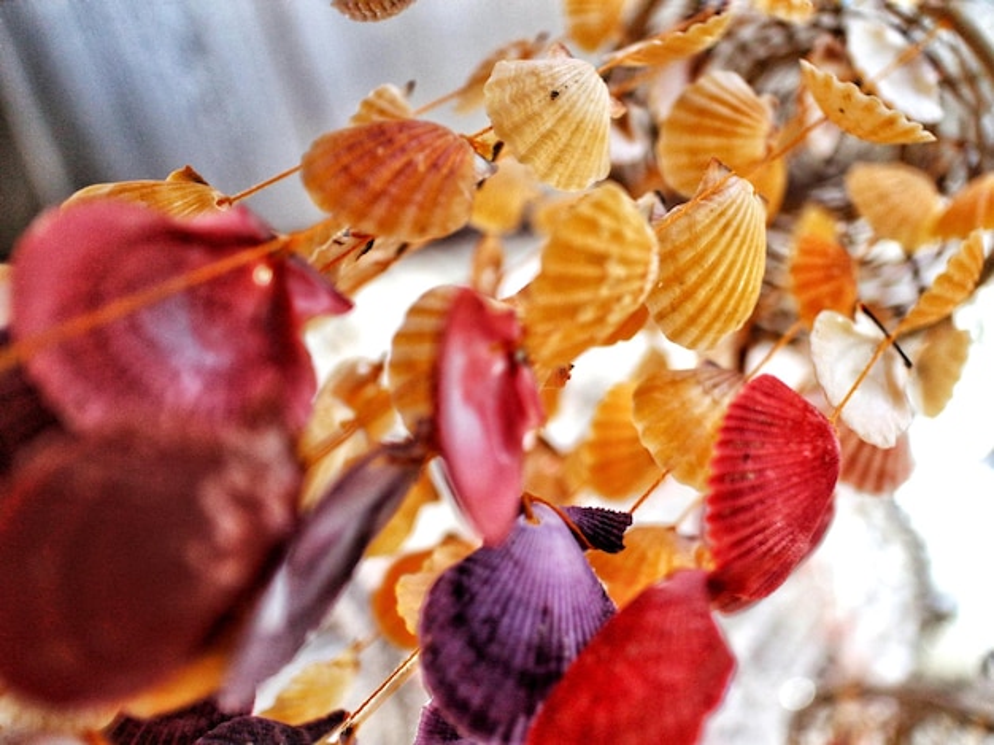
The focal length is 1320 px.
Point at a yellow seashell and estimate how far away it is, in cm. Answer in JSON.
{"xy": [710, 262], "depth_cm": 21.9}
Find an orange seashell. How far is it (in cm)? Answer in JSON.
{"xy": [588, 277], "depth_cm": 18.6}
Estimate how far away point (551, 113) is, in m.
0.220
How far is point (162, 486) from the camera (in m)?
0.157
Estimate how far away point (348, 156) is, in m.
0.194
